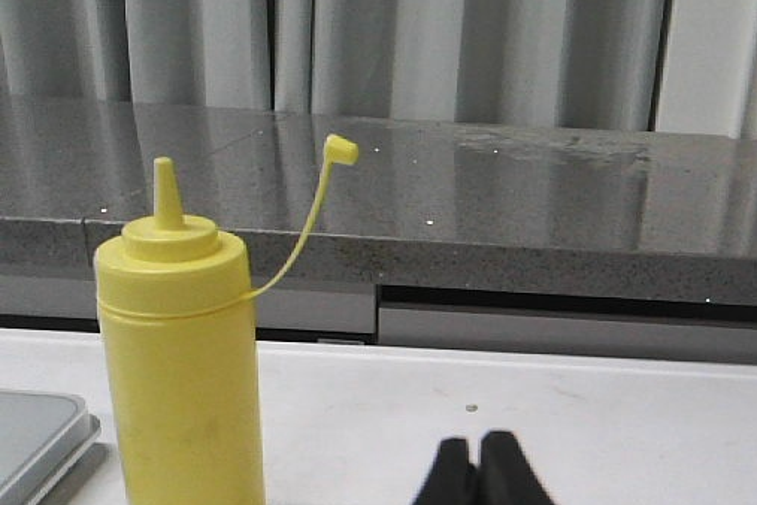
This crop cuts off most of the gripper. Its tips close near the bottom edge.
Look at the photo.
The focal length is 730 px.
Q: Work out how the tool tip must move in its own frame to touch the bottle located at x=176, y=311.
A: Left 0.124 metres, down 0.042 metres and forward 0.178 metres
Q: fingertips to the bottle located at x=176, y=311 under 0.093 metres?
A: No
